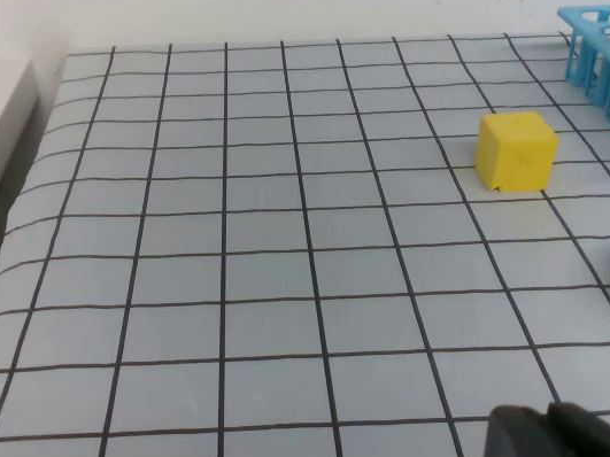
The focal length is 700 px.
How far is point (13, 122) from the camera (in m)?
0.63
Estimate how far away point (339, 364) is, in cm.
34.7
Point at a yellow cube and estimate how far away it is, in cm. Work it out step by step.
Location: (517, 150)
Edge pixels: (475, 152), (555, 152)
Size in pixels = 555 - 475 = 80 px
True size ≈ 5.2 cm
Distance from the camera = focal length × true size / size in pixels = 700 × 5.2 / 80 = 45.5 cm
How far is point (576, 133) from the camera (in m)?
0.53
